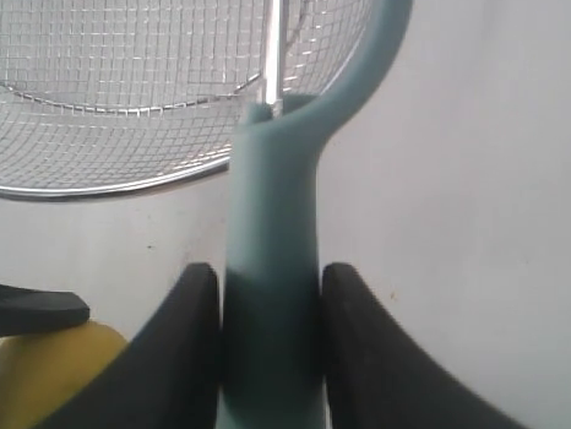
**Question:** If you stretched a string from the peeler at pixel <268, 270> straight to the basket at pixel <56, 189>, how long would it be?
**Answer:** Just about 0.17m.

**Question:** What's the range from the camera to the point at <514, 174>?
**Answer:** 0.27m from the camera.

**Question:** In this picture, how far from the camera is the peeler at pixel <268, 270>?
**Answer:** 0.11m or so.

**Question:** Tell me if the basket at pixel <56, 189> is farther away than the point at <68, 42>. Write 1 for yes and 0 for no.
**Answer:** 0

